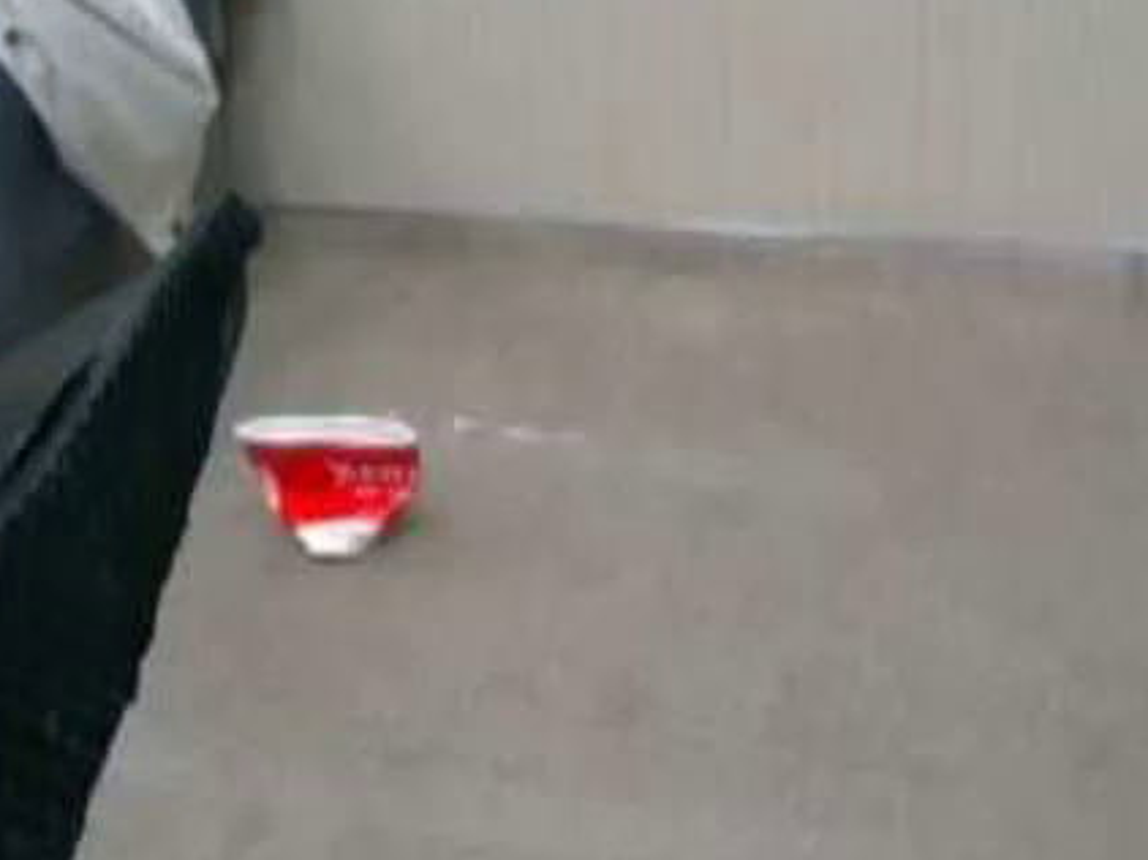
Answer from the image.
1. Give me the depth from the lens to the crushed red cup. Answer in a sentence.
The camera sees the crushed red cup at a depth of 43.5 inches.
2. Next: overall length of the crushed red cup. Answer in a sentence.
In the real world, the longest dimension of the crushed red cup is about 5.2 inches.
